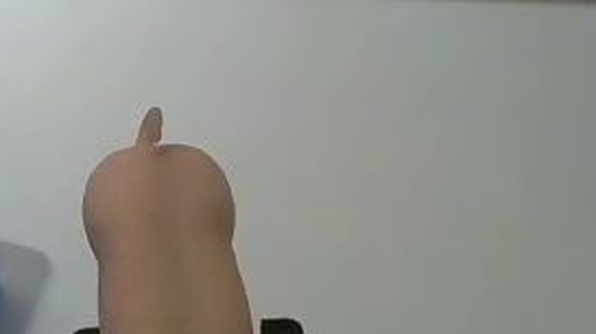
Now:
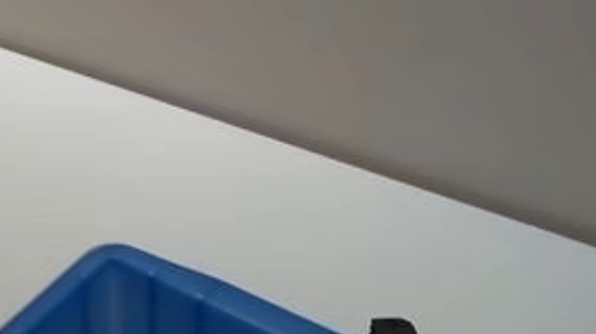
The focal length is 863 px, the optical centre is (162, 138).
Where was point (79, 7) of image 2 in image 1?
out of view
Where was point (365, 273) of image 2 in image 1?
out of view
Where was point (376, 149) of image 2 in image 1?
out of view
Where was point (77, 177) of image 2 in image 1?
out of view
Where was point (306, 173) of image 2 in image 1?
out of view
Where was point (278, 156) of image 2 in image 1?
out of view
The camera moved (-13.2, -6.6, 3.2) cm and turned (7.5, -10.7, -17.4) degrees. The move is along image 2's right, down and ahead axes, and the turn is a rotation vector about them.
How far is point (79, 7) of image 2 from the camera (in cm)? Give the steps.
In image 1: out of view, so can't triangulate
Depth by eye ≈ 59.0 cm
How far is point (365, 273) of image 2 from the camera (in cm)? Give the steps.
In image 1: out of view, so can't triangulate
Depth by eye ≈ 43.9 cm
